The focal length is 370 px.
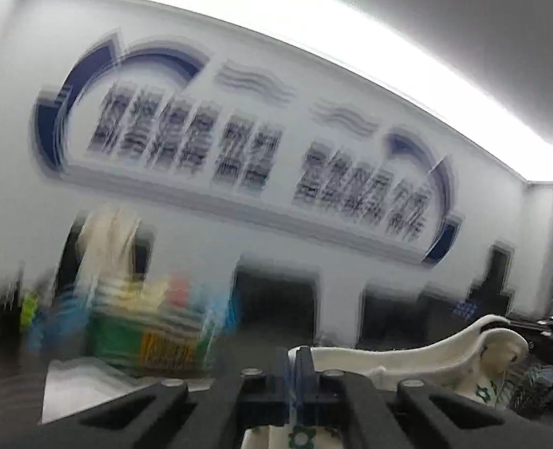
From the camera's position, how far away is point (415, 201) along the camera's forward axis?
11.142 ft

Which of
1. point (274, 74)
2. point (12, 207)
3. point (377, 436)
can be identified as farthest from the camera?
point (274, 74)

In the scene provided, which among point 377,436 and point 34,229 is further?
point 34,229

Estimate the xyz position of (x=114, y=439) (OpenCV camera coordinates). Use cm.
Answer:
(-3.4, 4.2, 6.0)

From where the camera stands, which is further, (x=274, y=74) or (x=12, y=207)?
(x=274, y=74)

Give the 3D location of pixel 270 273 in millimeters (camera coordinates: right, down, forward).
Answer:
(-33, 260, 1930)

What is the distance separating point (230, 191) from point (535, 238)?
374.8 centimetres

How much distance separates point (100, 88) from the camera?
244.0 centimetres

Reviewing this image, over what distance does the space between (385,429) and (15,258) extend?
294.9 centimetres

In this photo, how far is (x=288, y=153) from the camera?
2955mm

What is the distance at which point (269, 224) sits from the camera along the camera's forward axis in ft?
9.592

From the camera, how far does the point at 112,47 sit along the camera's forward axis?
2.439 meters

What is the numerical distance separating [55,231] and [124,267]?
41.23 inches

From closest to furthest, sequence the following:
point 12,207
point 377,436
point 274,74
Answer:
point 377,436 < point 12,207 < point 274,74

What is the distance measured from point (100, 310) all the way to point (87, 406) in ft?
0.995

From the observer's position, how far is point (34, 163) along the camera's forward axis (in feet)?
7.517

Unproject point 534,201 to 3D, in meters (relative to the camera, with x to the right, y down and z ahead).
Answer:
(3.322, -0.405, 3.910)

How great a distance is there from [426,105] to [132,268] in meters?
3.151

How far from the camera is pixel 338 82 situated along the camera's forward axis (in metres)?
3.090

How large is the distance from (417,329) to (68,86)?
9.758ft

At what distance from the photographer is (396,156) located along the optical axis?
10.846 feet

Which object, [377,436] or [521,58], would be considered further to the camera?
[521,58]

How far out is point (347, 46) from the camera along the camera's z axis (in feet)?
9.736
